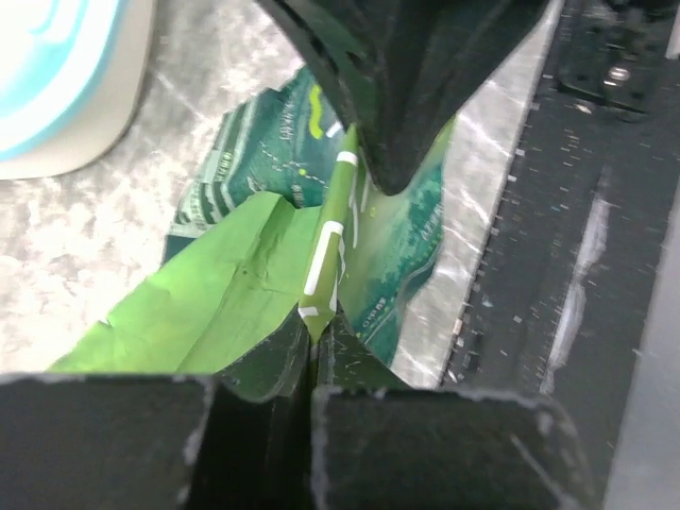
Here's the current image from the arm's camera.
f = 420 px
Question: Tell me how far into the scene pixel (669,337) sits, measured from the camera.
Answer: About 10.8 inches from the camera.

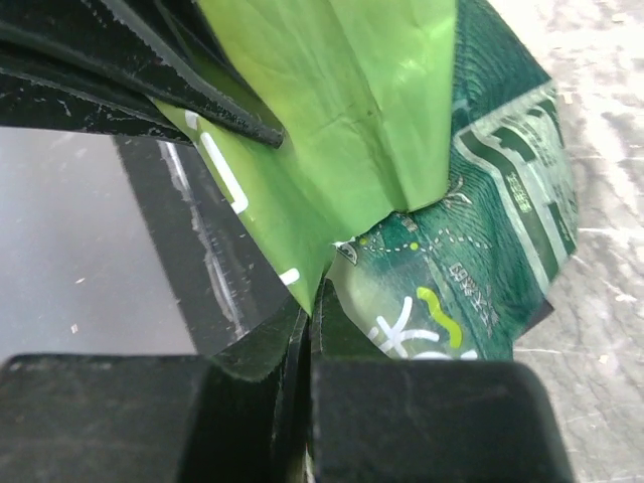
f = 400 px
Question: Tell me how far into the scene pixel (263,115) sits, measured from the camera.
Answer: About 4.8 inches from the camera.

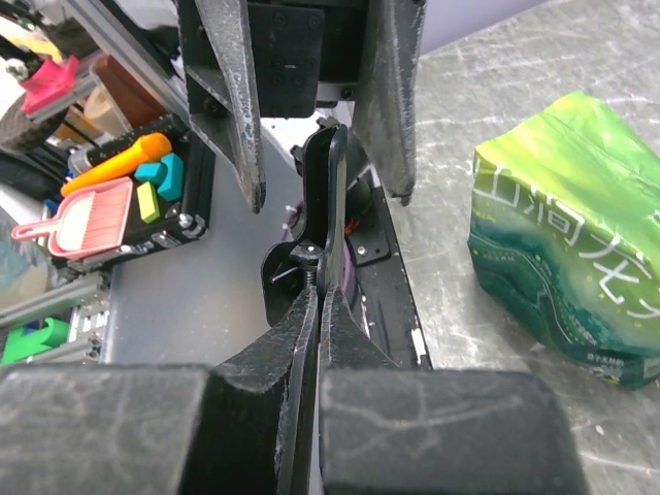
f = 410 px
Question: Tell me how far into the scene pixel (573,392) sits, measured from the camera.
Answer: About 15.4 inches from the camera.

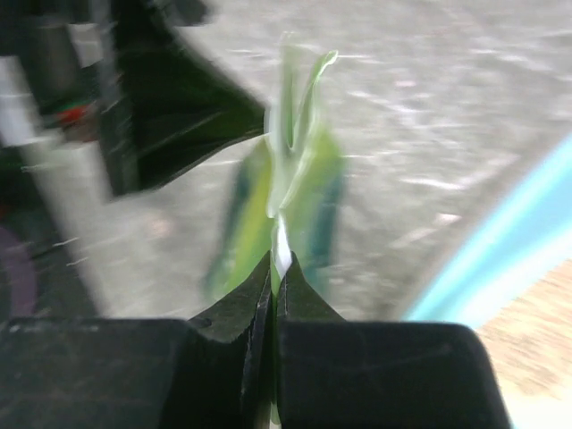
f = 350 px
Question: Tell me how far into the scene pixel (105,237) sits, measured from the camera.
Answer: About 15.5 inches from the camera.

